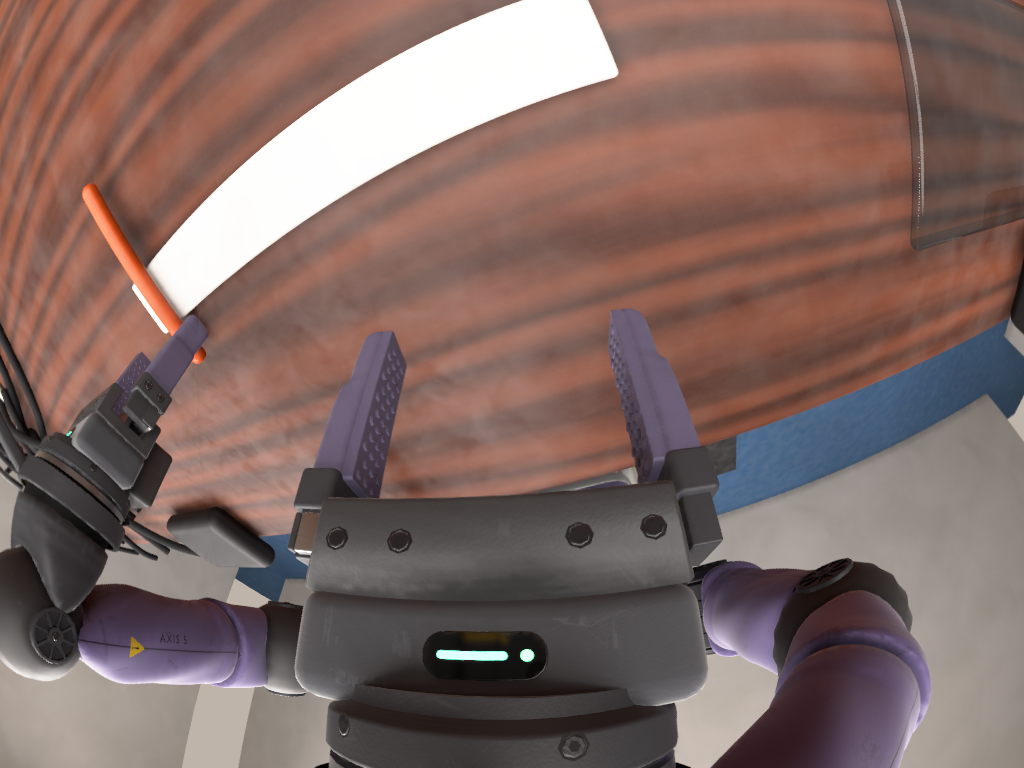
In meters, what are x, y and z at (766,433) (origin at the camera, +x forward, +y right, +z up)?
(1.392, 1.029, -0.200)

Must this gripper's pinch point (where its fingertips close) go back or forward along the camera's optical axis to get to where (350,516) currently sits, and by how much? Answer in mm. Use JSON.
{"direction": "back", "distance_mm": 60}

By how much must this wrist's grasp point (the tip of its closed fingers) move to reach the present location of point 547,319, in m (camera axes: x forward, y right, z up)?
(0.102, 0.024, 0.023)

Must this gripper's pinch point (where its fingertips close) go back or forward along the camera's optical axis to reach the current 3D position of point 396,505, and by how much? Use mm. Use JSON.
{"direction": "back", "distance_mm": 59}

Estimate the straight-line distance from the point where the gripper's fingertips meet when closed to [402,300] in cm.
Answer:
11.9

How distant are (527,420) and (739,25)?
28.0 cm

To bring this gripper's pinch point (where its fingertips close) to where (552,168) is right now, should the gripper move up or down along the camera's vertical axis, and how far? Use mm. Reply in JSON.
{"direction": "up", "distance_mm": 90}

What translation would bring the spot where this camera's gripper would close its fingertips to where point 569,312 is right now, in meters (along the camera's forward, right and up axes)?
(0.099, 0.036, 0.026)

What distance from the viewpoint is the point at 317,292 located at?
221 mm

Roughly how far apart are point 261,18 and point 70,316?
1.165 feet

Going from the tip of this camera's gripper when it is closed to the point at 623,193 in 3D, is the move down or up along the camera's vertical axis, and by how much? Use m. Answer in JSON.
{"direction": "up", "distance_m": 0.081}

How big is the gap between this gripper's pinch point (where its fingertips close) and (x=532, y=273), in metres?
0.10

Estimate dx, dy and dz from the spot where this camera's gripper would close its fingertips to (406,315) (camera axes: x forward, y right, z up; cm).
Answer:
(10.2, -6.0, 2.6)

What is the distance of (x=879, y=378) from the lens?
24.9 centimetres

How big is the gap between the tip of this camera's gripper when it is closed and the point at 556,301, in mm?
104

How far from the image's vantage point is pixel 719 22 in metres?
0.12

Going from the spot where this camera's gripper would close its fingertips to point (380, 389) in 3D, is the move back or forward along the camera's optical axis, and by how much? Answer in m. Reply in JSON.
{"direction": "back", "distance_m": 0.018}

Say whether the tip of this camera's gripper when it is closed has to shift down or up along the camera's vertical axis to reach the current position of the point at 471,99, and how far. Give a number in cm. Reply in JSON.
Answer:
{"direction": "up", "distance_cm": 11.3}

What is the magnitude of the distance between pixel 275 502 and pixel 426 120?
40.7 cm

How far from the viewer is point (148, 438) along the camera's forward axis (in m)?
0.15
